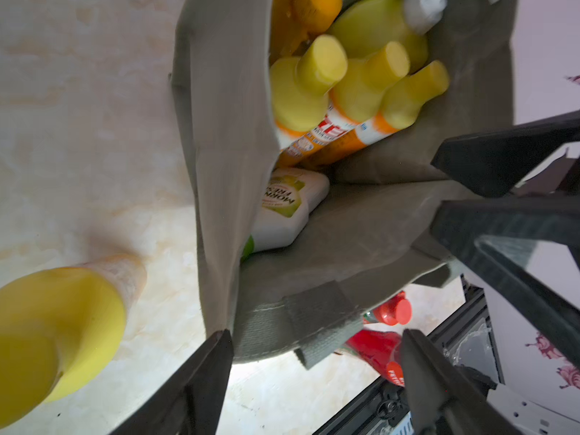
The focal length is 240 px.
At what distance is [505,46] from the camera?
18.2 centimetres

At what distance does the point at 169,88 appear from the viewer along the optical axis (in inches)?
13.10

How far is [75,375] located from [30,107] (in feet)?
0.958

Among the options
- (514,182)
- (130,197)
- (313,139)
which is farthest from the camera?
(130,197)

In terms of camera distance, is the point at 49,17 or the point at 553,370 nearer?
the point at 49,17

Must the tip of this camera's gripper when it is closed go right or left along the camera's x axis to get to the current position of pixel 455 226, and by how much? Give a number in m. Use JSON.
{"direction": "right", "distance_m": 0.056}

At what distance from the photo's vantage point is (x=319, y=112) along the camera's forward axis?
0.189m

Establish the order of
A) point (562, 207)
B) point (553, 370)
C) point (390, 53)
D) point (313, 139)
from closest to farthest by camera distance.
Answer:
point (562, 207) → point (390, 53) → point (313, 139) → point (553, 370)

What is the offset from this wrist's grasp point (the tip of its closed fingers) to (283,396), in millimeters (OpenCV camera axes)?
(-17, 199, 274)

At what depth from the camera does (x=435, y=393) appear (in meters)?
0.069

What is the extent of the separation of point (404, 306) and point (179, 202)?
11.22 inches

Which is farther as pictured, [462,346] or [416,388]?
[462,346]

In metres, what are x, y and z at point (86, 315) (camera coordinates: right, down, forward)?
(-0.085, 0.038, 0.114)

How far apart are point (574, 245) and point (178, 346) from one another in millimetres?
362

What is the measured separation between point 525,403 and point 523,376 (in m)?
0.437

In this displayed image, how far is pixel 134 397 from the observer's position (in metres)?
0.297

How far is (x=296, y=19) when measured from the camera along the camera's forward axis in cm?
19.1

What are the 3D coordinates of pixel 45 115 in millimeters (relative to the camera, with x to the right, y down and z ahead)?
(-254, -101, 280)

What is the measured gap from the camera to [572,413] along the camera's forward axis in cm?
51.8

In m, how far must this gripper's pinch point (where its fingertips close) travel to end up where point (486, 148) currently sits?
0.121

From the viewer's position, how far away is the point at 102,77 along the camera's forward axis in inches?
11.92

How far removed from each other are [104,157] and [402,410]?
60.8cm

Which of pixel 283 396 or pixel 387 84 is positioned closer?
pixel 387 84

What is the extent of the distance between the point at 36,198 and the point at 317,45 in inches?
12.22

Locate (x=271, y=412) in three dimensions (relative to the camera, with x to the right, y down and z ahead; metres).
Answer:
(-0.024, 0.259, 0.361)

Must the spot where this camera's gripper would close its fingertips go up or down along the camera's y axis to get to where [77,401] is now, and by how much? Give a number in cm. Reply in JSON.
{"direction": "down", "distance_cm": 12.7}

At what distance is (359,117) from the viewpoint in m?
0.219
